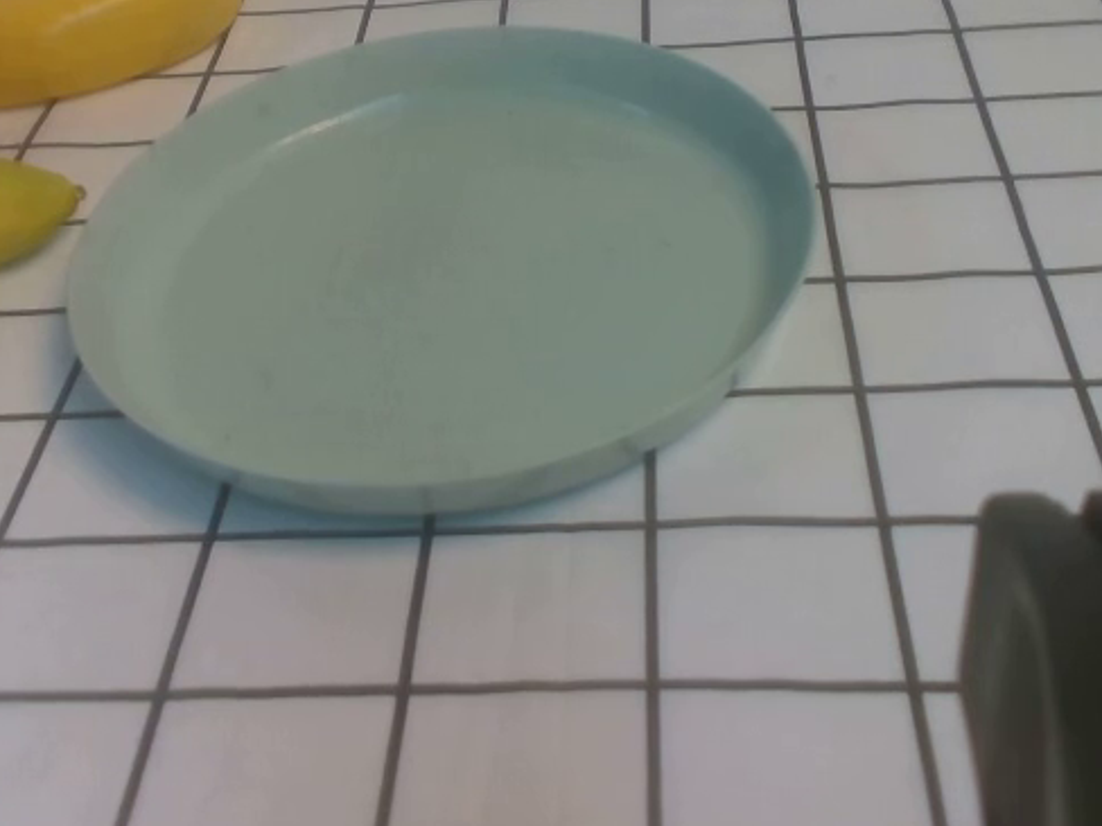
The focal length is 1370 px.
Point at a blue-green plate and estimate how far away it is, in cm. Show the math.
Location: (439, 260)
Edges: (69, 295), (810, 248)
Size in the image = sqrt((810 - 69)**2 + (295 - 248)**2) = 742 px
True size ~ 18.7 cm
Depth = focal length * true size / size in the image = 1370 * 18.7 / 742 = 34.5 cm
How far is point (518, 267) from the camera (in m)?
0.368
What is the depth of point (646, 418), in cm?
29.8
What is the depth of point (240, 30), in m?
0.492
